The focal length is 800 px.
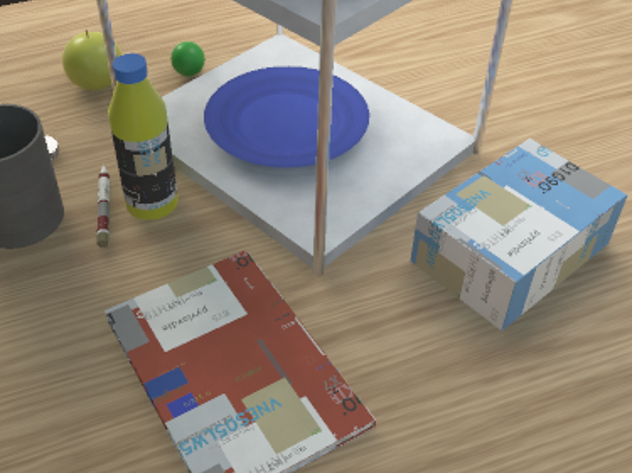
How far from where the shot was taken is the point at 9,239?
2.528 ft

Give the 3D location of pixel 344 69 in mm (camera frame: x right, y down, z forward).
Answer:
(34, -204, 974)

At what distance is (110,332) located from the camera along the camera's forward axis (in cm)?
71.4

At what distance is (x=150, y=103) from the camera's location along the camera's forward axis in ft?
2.378

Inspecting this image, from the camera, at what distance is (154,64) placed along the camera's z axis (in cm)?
100.5

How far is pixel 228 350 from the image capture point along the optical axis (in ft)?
2.265

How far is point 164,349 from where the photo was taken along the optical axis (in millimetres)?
689

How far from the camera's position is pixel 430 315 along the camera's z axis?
0.738m

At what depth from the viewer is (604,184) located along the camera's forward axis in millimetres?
767

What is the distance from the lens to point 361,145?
2.871 feet
